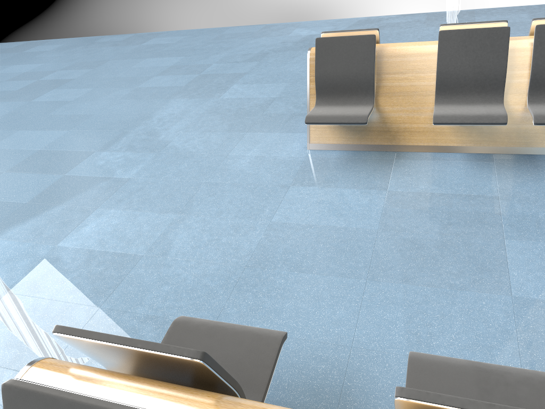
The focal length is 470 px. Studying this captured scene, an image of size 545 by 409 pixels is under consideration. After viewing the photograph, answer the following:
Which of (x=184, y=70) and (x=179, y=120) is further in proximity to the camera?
(x=184, y=70)

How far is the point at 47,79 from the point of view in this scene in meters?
7.68

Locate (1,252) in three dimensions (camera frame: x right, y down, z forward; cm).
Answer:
(-195, 35, 341)

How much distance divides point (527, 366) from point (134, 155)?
3.70m

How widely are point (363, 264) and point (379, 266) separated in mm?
93

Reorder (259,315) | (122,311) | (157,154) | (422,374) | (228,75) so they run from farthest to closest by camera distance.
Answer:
(228,75), (157,154), (122,311), (259,315), (422,374)

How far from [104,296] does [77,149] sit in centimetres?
255

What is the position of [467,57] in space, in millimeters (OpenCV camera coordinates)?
(1463, -1103, 3549)

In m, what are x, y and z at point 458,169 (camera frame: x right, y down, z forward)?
(1.40, -0.26, 3.56)

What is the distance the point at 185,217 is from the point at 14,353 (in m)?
1.41

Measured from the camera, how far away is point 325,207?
3.35 meters

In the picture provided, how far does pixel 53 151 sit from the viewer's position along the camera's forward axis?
4.95 m

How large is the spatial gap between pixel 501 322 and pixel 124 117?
4624mm

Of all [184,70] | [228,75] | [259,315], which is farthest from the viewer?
[184,70]

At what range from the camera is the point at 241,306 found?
8.58ft

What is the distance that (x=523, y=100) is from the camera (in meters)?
3.55

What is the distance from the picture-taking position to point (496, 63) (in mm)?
3491

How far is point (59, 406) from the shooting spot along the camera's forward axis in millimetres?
1151

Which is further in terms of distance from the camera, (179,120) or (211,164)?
(179,120)

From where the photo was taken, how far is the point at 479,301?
242cm

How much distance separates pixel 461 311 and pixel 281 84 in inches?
161

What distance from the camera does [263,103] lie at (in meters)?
5.35

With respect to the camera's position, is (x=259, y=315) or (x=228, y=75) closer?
(x=259, y=315)
